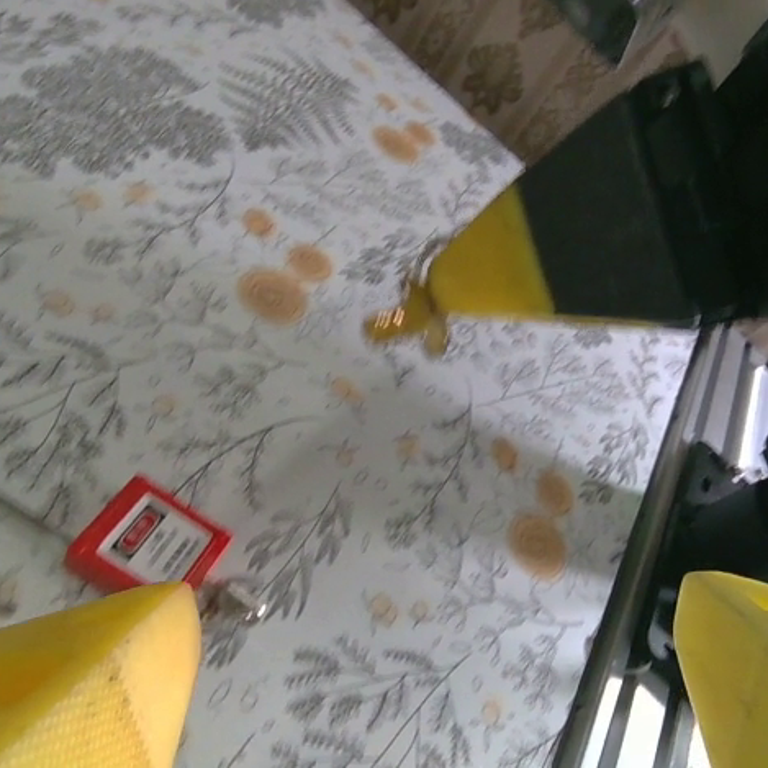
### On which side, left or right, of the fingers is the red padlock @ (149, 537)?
left

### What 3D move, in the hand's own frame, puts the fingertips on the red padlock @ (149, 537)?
left: 104 mm, down: 83 mm, forward: 114 mm

